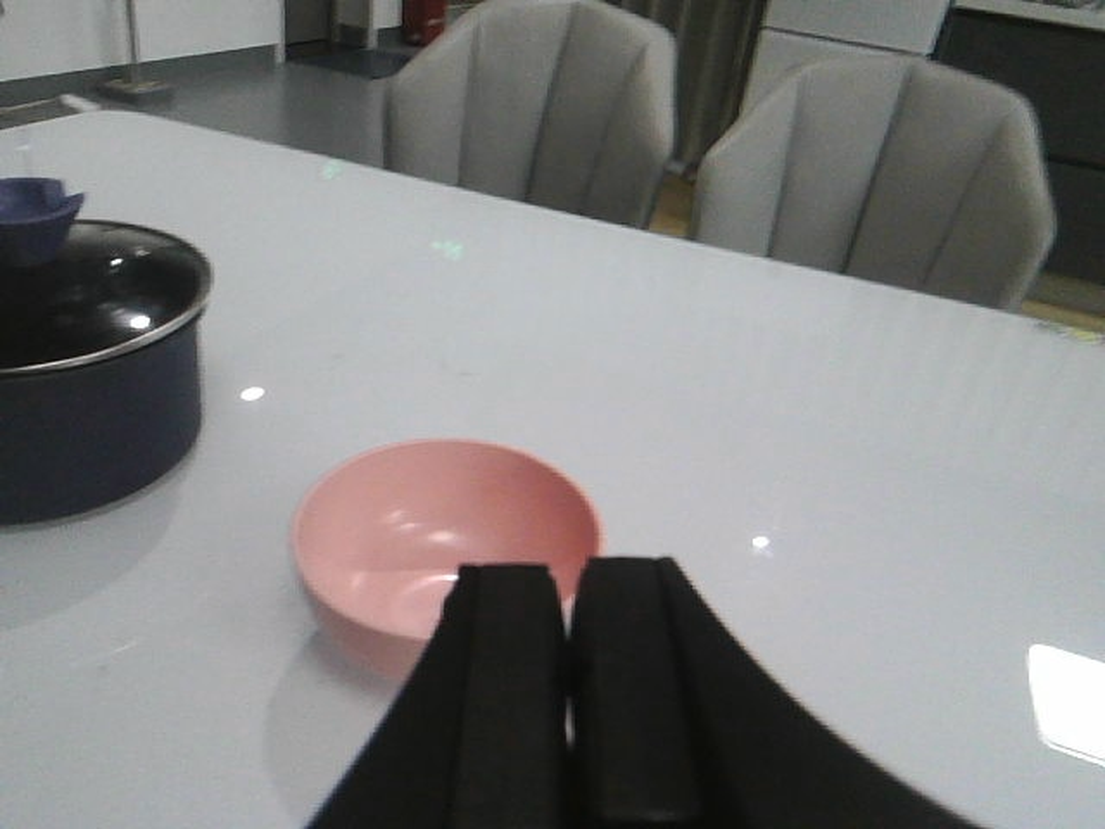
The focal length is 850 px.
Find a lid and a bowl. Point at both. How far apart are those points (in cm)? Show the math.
Lid: at (125, 285), depth ~ 44.1 cm
Bowl: at (37, 208), depth ~ 43.1 cm
Difference in the image plane ~ 5.4 cm
Depth difference = 44.1 - 43.1 = 1.0 cm
Total distance = sqrt(difference in the image plane**2 + depth difference**2) = sqrt(5.4**2 + 1.0**2) = 5.5 cm
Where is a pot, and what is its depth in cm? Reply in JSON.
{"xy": [125, 441], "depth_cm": 42.1}
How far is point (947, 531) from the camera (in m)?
0.512
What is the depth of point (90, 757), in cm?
31.9
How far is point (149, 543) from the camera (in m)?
0.421
